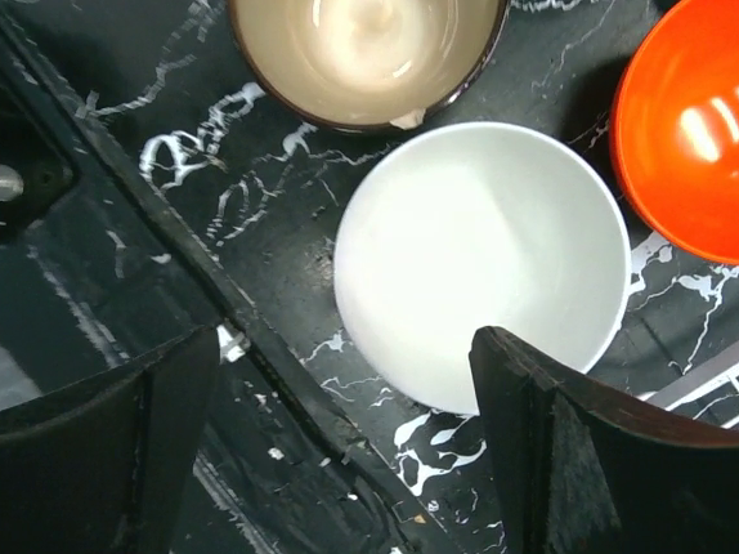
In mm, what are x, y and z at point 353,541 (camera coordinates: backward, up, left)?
(-296, -155, 10)

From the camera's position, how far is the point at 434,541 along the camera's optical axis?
0.952 ft

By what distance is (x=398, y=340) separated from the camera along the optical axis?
0.221m

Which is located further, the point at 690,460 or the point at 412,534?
the point at 412,534

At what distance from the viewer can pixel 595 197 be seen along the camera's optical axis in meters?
0.195

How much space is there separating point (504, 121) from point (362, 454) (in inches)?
7.70

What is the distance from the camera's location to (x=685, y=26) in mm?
194

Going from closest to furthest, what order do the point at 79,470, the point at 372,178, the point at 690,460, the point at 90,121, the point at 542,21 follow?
1. the point at 690,460
2. the point at 79,470
3. the point at 372,178
4. the point at 542,21
5. the point at 90,121

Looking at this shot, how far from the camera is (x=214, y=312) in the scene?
284 millimetres

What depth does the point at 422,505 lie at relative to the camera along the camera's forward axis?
28.7 centimetres

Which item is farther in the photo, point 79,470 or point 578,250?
point 578,250

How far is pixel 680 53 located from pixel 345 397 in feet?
0.734

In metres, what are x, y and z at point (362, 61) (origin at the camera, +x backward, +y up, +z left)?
(-0.246, 0.105, 0.003)

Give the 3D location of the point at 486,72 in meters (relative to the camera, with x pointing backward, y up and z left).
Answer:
(-0.250, 0.101, -0.058)

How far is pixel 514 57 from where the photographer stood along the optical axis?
0.813 ft

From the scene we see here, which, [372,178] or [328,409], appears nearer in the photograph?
[372,178]

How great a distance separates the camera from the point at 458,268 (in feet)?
0.830

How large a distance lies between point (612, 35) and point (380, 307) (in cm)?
17.3

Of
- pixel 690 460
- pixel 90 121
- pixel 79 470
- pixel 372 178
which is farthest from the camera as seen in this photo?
pixel 90 121

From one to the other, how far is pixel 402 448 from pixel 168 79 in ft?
0.774

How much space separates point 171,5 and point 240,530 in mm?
293

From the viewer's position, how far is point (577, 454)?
0.255ft

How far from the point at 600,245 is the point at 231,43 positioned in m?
0.204
